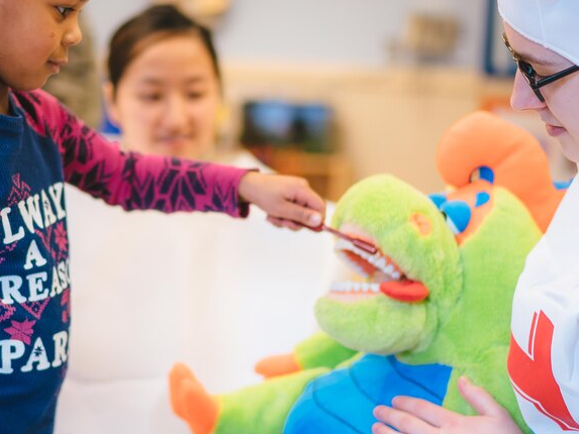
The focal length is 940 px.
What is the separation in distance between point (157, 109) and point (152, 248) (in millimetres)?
362

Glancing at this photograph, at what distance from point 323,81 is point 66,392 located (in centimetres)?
428

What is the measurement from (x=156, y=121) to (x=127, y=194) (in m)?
0.59

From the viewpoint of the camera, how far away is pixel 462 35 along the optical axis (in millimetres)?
5307

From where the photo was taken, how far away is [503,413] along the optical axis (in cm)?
95

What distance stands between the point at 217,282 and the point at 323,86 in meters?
4.11

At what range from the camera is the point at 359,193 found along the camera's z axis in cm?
106

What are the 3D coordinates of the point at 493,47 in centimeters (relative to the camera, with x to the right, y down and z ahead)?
(115, -95, 528)

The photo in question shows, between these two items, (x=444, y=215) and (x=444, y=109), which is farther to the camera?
(x=444, y=109)

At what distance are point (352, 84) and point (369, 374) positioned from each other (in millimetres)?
4528

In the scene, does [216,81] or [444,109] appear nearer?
[216,81]

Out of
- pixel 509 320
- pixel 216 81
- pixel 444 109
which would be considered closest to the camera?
pixel 509 320

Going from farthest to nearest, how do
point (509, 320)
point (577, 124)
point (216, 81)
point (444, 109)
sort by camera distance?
point (444, 109) > point (216, 81) > point (509, 320) > point (577, 124)

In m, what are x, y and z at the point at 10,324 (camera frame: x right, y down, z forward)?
(-0.30, 0.11, 1.00)

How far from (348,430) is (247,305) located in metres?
0.51

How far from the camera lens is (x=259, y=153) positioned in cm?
532

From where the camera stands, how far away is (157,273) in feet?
5.05

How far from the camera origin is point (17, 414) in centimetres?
103

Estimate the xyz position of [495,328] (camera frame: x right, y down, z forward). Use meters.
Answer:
(0.22, 0.12, 1.02)

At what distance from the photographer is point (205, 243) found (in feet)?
5.23

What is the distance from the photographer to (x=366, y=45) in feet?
18.0

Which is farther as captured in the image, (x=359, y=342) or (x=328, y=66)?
(x=328, y=66)

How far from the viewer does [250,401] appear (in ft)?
3.85
